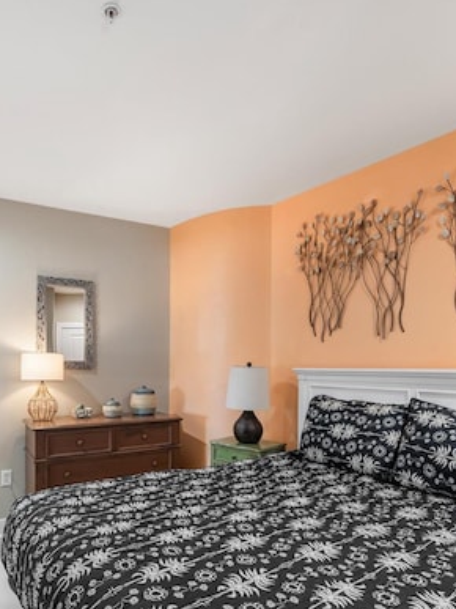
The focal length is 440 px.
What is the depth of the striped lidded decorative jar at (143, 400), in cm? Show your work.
Opposite edges: (143, 385), (143, 416)
Real size ≈ 24.9 cm
Apparent size = 416 - 385 = 31 px
Distance from the camera = focal length · real size / apparent size = 440 · 24.9 / 31 = 353.4 cm
